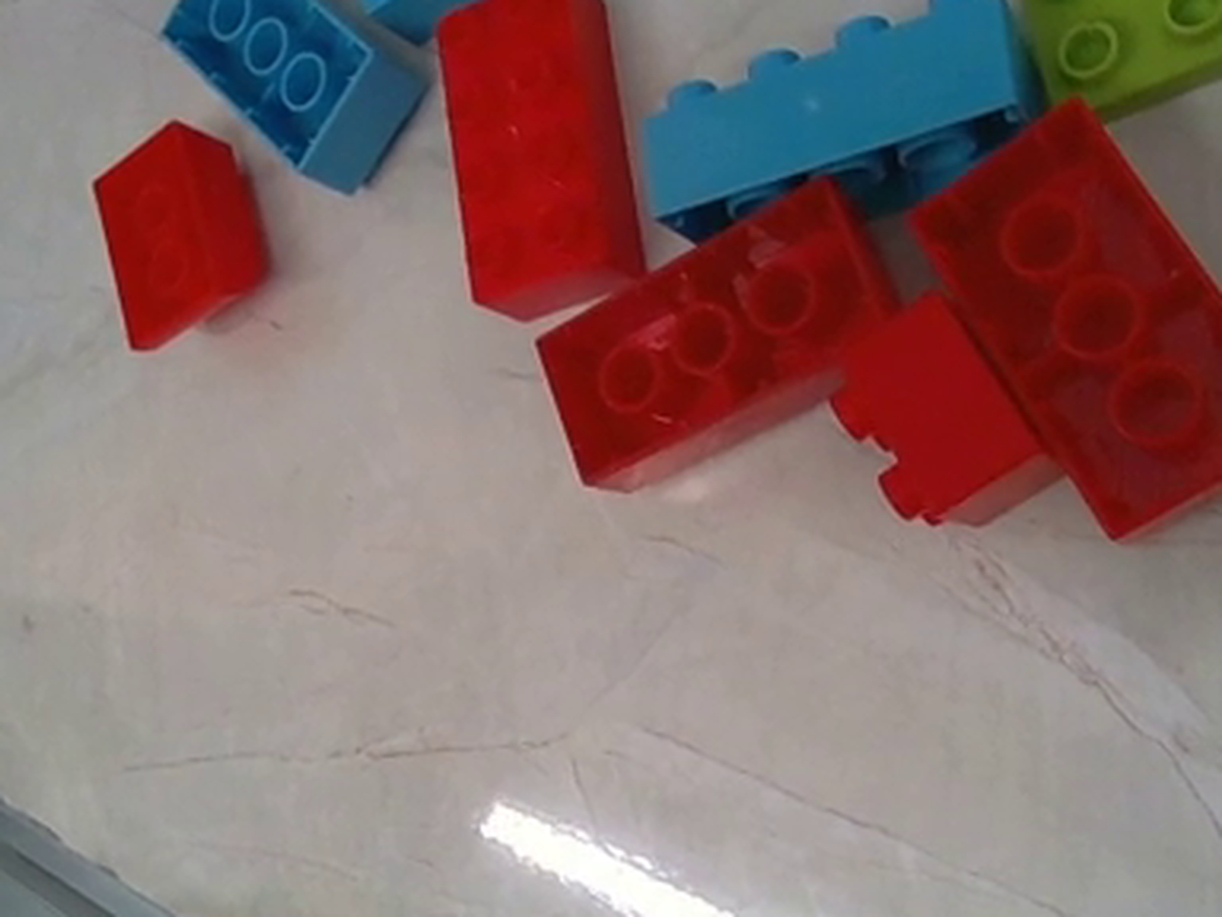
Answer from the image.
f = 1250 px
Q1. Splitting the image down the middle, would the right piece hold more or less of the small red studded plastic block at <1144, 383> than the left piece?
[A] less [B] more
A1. B

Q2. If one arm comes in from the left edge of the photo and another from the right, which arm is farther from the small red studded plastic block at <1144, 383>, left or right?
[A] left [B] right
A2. A

